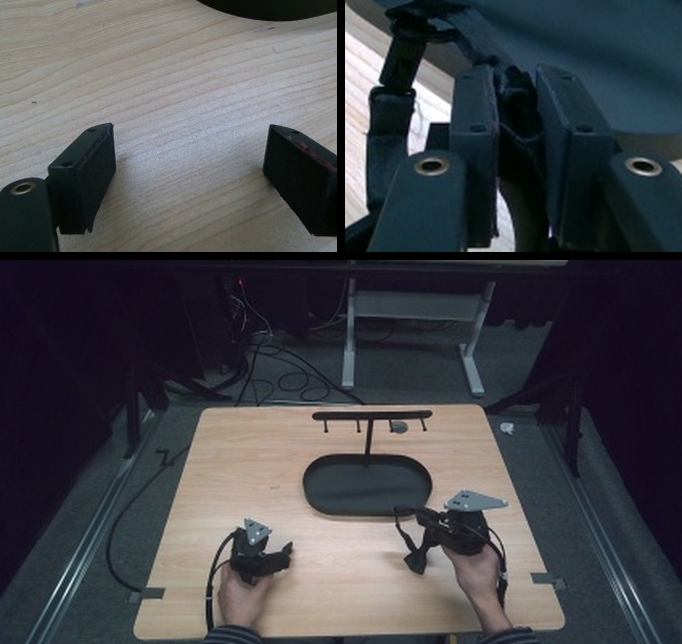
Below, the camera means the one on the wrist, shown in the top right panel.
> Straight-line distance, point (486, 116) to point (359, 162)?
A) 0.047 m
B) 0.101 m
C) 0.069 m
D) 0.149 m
D) 0.149 m
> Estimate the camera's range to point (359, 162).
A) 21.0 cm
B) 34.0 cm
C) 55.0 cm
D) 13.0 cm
A) 21.0 cm
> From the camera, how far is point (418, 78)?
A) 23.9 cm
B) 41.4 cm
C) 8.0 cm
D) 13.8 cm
A) 23.9 cm
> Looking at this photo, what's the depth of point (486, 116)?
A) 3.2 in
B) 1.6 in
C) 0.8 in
A) 3.2 in
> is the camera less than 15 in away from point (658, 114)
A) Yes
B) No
A) Yes
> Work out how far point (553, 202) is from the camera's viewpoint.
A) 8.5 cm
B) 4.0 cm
A) 8.5 cm
